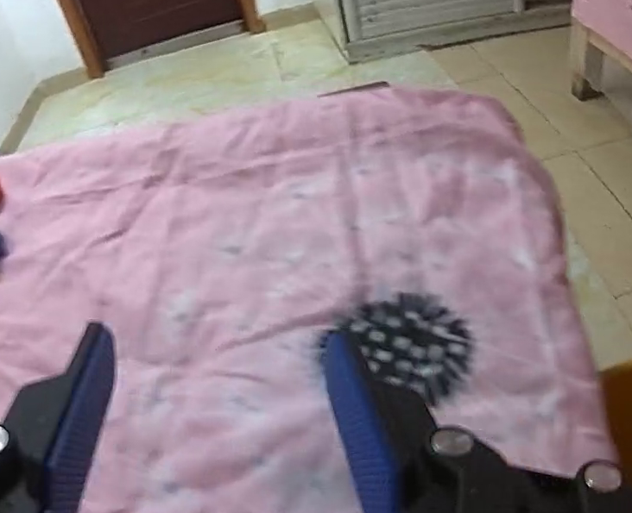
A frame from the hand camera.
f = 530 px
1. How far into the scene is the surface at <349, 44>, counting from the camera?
1.947 m
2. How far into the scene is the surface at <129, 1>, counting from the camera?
2.247 m
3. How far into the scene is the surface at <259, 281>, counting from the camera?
0.211 m
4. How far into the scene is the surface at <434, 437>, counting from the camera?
0.085 m
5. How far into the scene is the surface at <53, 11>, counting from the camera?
2.159 m
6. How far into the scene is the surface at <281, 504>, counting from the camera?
0.144 m
